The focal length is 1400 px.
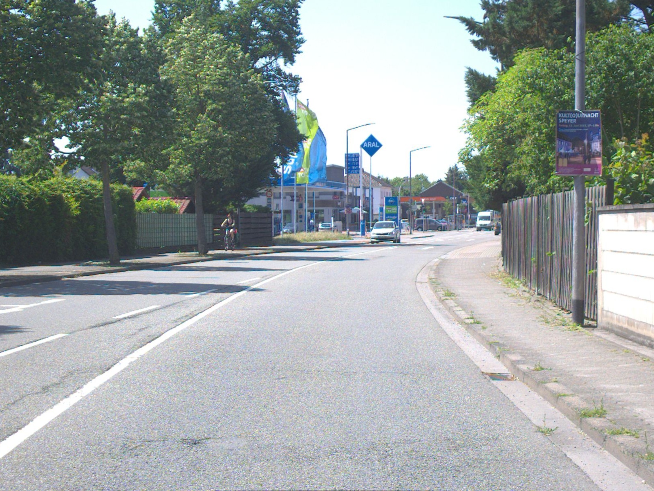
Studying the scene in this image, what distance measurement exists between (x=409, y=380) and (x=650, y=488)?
18.0ft

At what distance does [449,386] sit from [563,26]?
24.5 metres

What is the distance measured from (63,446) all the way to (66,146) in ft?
108

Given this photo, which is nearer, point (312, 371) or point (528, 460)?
point (528, 460)

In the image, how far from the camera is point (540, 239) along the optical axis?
2921cm

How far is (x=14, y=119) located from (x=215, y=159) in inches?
873

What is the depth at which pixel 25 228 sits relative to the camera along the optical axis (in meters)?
41.8

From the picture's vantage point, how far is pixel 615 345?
15997 millimetres

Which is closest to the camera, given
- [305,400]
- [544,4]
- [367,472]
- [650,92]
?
[367,472]

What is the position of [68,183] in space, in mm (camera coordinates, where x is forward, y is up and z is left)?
(46131, 2025, 8500)

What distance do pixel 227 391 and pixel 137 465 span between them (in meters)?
3.77

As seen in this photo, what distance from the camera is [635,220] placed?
16420 mm

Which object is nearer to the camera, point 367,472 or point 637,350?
point 367,472

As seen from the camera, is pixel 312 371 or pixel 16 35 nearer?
pixel 312 371

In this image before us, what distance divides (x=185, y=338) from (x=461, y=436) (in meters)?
8.10

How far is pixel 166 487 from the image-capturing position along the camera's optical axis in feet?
26.2

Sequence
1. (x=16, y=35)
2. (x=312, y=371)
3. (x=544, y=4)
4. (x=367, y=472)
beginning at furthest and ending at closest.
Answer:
(x=544, y=4) → (x=16, y=35) → (x=312, y=371) → (x=367, y=472)

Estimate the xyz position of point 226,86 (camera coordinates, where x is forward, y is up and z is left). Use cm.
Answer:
(5265, 592, 378)

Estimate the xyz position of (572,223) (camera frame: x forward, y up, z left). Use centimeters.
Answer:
(2242, 34, -393)

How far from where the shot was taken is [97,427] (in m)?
10.1

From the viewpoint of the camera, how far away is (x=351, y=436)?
9853 mm

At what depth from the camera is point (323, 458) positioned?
894 cm

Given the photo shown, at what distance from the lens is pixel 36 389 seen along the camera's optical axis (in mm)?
12403
